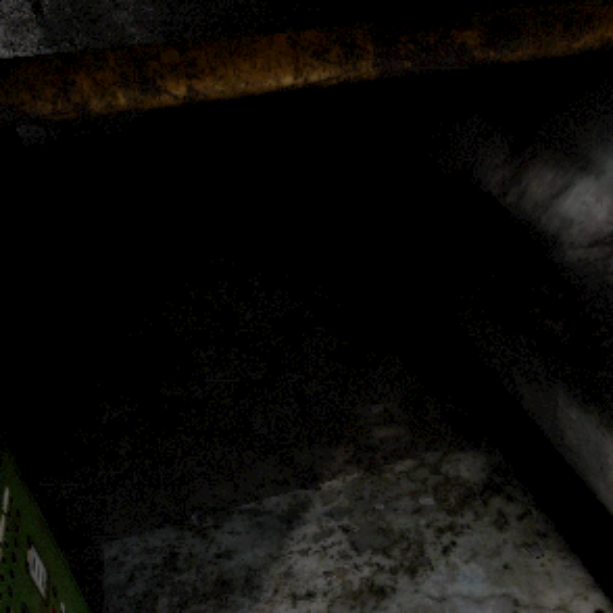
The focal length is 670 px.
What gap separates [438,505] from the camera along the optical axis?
19.9 feet

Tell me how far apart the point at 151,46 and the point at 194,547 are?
531 cm

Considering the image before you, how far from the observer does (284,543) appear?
5915 mm

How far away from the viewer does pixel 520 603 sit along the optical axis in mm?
5078

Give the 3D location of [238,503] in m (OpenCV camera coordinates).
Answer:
(-0.62, 1.93, 6.40)

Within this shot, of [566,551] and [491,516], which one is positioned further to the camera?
[491,516]

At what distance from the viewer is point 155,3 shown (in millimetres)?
12483

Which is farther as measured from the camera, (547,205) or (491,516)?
(491,516)

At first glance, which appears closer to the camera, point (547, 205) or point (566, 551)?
point (547, 205)

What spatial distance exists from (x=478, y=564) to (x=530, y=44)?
486 cm

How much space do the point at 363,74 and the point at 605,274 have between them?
3085 millimetres

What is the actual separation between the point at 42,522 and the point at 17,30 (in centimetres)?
1044

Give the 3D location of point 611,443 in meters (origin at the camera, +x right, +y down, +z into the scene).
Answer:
(1.96, 0.88, 4.00)

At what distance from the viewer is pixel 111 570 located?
19.4 ft

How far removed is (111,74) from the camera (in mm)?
1468

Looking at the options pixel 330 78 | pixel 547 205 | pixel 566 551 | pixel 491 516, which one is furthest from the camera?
pixel 491 516

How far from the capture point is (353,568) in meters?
5.59

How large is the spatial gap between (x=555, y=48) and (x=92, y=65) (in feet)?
3.55

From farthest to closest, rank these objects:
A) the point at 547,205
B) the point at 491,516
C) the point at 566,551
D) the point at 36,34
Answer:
the point at 36,34 → the point at 491,516 → the point at 566,551 → the point at 547,205

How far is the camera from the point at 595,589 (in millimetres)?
5098

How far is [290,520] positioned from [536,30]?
529cm

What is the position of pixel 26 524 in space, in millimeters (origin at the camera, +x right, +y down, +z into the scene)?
(-1544, 1240, 3824)

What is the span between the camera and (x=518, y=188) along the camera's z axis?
16.8 feet
